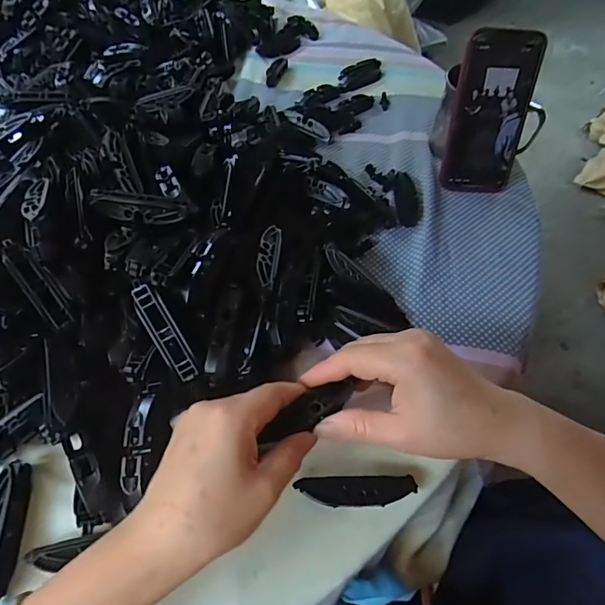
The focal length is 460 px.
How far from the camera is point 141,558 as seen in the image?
0.718ft

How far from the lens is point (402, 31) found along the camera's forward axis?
2.230 m

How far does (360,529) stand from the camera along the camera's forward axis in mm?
310

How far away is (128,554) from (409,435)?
6.09 inches

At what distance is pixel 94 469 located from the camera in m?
0.289

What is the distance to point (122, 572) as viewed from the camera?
21.7cm

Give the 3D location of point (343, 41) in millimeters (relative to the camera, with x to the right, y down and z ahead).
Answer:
(70, -441, 786)

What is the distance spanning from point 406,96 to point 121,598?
681 millimetres

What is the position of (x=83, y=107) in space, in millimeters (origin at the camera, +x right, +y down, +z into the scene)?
(-200, -178, 425)

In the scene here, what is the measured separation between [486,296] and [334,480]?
23.4 cm

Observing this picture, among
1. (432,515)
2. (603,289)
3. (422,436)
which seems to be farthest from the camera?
(603,289)

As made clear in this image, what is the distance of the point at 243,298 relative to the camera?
0.364m

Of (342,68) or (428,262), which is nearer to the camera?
(428,262)

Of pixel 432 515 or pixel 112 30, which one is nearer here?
pixel 432 515

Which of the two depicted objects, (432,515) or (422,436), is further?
(432,515)

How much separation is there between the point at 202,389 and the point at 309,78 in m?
0.543

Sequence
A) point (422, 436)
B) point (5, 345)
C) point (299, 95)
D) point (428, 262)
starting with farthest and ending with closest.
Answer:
point (299, 95)
point (428, 262)
point (5, 345)
point (422, 436)

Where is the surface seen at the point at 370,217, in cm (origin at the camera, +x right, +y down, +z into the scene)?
(7.1, -8.8, 48.2)

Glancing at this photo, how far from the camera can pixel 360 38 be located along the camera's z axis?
0.793 metres

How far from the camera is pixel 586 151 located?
221.2 centimetres

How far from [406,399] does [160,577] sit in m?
0.151

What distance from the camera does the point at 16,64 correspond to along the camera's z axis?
1.988ft

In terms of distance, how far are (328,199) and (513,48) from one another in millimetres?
244
